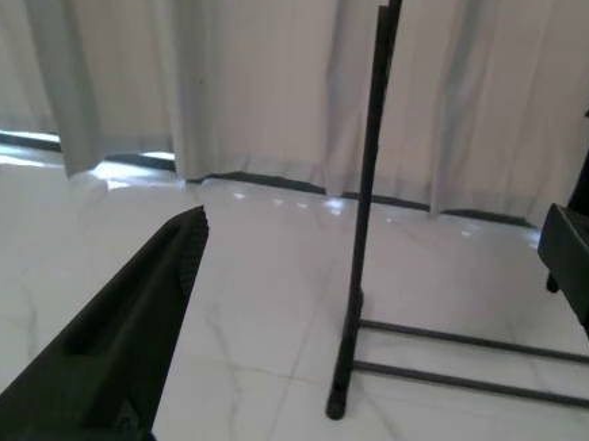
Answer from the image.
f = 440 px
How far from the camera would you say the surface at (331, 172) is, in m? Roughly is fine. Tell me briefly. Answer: The camera sees the surface at (331, 172) at a depth of 1.7 metres.
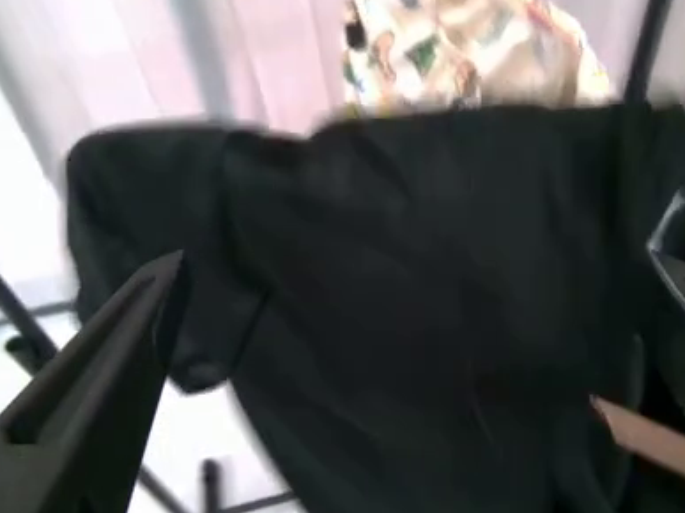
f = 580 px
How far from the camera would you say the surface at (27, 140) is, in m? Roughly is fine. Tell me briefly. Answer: The camera sees the surface at (27, 140) at a depth of 1.3 metres.
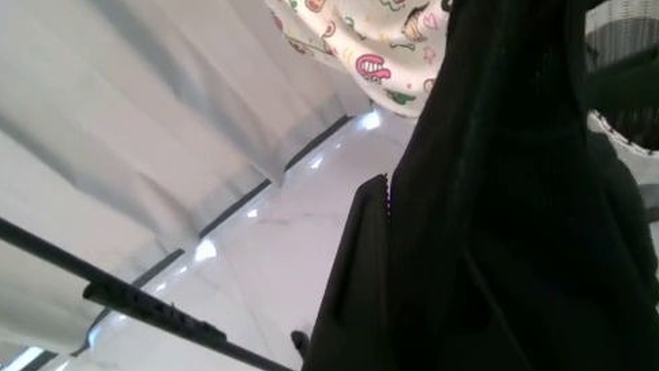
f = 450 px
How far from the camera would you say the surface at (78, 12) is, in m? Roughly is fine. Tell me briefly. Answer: The camera sees the surface at (78, 12) at a depth of 1.1 metres.
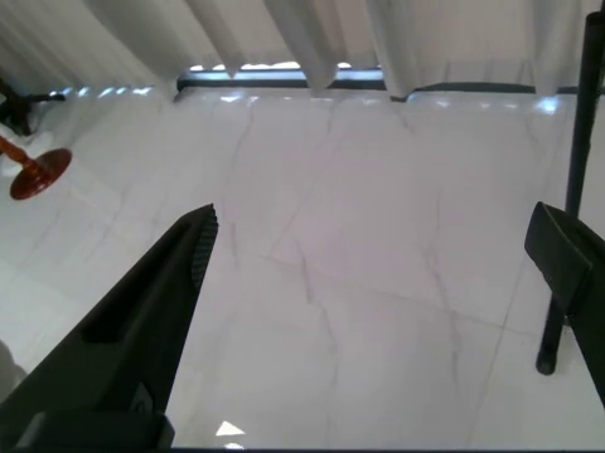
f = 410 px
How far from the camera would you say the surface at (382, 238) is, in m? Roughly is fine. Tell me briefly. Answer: The camera sees the surface at (382, 238) at a depth of 1.3 metres.
